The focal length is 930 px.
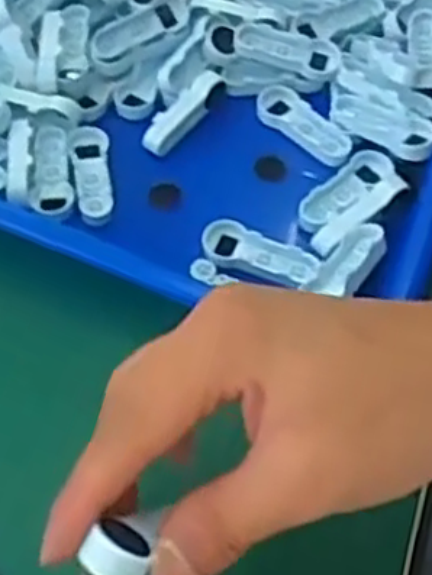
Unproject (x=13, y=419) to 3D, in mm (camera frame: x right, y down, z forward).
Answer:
(-86, 56, 398)

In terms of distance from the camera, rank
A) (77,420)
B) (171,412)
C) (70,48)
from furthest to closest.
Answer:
(70,48), (77,420), (171,412)

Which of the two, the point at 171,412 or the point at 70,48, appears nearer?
the point at 171,412

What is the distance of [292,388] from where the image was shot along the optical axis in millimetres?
250

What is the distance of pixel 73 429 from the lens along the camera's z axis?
39.9cm

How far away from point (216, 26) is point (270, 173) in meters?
0.077

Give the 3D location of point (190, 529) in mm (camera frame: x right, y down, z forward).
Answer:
(-7, 63, 254)

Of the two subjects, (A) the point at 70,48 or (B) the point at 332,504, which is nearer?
(B) the point at 332,504

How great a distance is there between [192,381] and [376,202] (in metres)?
0.180

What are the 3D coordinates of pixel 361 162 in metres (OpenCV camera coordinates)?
(0.066, -0.057, 0.421)

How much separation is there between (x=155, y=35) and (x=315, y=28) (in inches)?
3.06

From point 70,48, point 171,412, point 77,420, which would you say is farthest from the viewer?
point 70,48

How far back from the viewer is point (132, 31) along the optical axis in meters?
0.433

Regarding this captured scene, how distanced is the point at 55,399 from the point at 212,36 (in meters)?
0.183

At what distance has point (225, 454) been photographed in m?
0.300

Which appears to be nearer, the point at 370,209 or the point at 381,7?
the point at 370,209

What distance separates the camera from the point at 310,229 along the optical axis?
40.6cm

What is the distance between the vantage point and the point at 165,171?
421mm

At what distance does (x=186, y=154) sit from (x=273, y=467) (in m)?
0.208

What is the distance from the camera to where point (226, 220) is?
40.0cm

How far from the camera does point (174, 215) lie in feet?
1.346

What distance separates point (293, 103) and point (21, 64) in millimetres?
132

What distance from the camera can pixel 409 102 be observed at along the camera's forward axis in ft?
1.373
